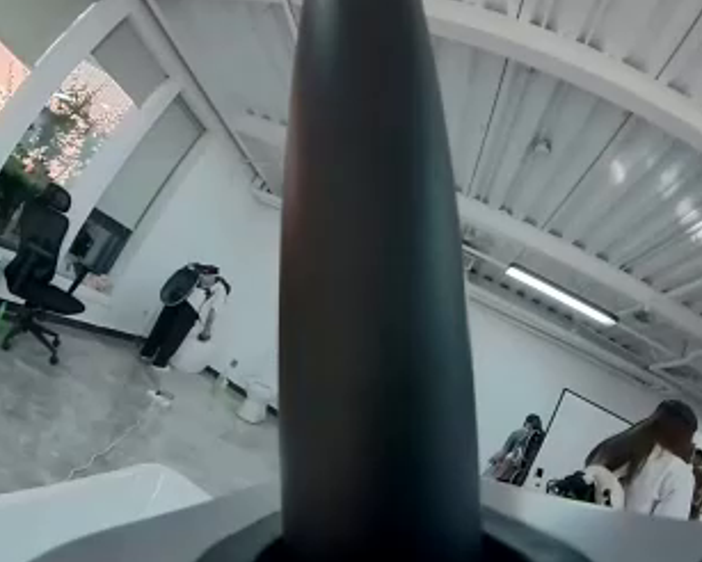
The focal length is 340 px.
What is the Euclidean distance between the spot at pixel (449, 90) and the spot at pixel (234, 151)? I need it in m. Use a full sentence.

The distance separating the spot at pixel (449, 90) and the spot at pixel (234, 151) is roughly 3.0 m.

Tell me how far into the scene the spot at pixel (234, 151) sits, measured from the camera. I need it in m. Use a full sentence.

The depth of the spot at pixel (234, 151) is 4.2 m.

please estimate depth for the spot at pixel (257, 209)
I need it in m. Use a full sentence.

Judging by eye, the spot at pixel (257, 209) is 4.9 m from the camera.

